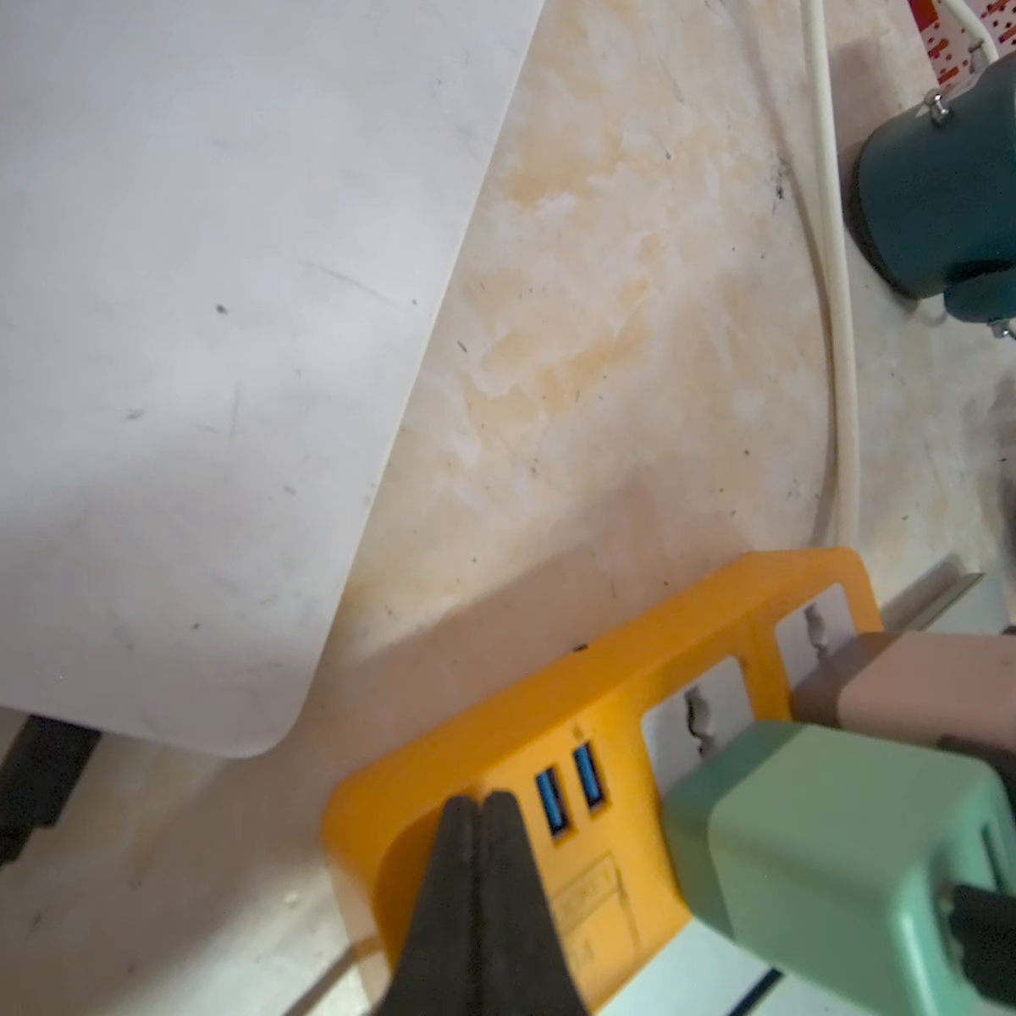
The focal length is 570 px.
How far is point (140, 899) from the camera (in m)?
0.100
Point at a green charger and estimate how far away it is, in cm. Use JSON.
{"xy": [825, 831], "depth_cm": 9.5}
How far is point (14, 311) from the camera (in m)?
0.091
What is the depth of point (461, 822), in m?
0.085
